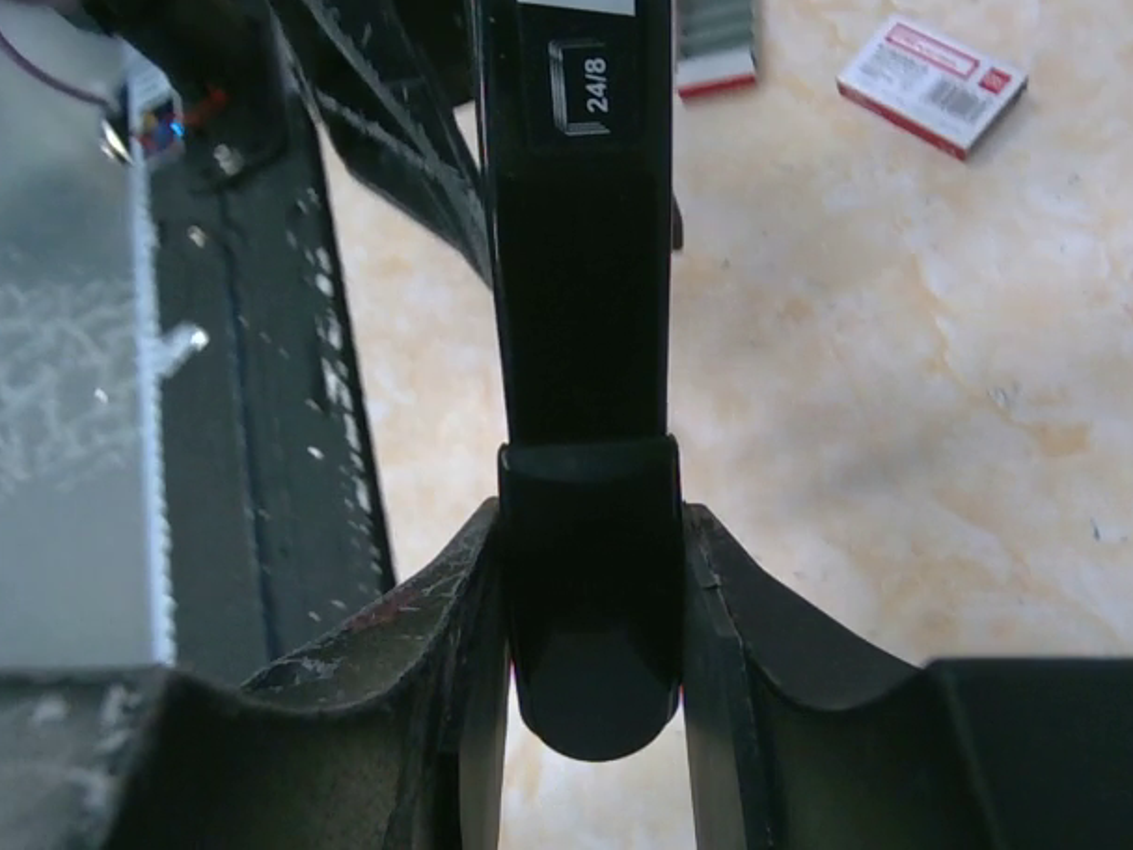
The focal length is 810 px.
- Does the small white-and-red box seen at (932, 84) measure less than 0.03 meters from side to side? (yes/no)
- no
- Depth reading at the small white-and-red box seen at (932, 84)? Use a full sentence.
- In camera coordinates, the small white-and-red box seen at (932, 84) has a depth of 0.338 meters.
